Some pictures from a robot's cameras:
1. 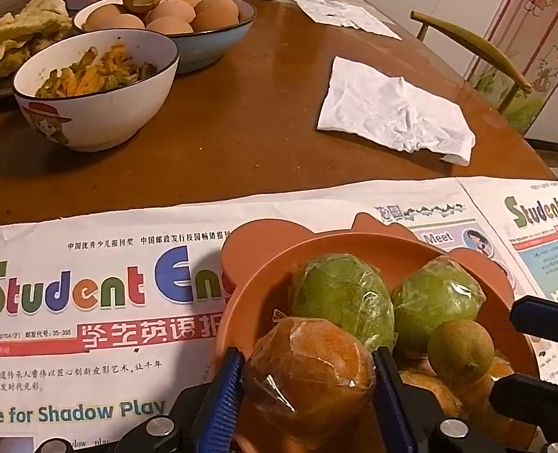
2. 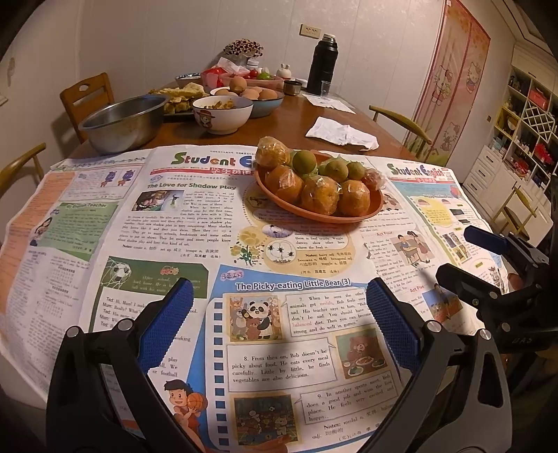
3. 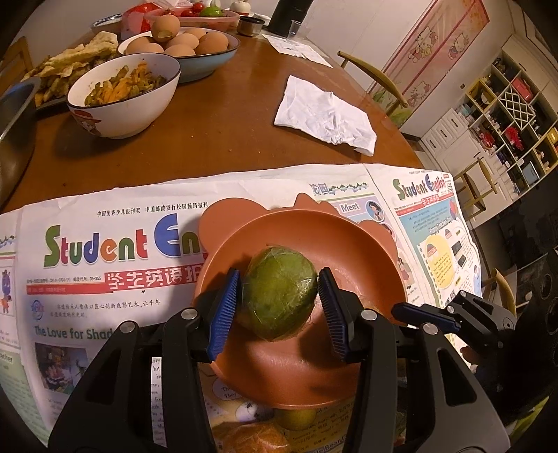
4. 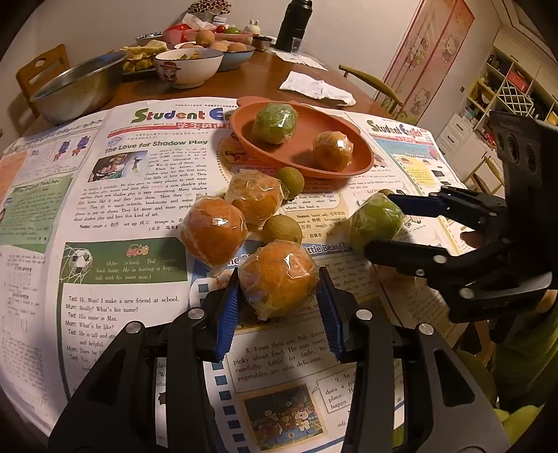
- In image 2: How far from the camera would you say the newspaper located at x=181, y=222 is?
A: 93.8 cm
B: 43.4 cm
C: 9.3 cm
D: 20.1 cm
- D
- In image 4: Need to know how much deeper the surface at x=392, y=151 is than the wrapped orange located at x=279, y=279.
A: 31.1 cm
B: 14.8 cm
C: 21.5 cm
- C
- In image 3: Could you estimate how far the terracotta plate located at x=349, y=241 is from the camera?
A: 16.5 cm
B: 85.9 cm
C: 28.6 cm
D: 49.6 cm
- A
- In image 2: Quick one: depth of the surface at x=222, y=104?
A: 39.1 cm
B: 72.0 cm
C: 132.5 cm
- A
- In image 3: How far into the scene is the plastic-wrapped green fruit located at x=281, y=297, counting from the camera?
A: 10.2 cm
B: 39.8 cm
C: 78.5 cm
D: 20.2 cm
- A
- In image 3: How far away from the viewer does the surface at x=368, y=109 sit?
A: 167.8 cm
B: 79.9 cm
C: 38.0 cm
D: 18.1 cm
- C
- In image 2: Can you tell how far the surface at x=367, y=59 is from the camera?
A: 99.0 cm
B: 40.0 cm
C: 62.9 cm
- A
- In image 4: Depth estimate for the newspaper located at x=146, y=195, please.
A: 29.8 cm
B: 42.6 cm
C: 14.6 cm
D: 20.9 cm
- C
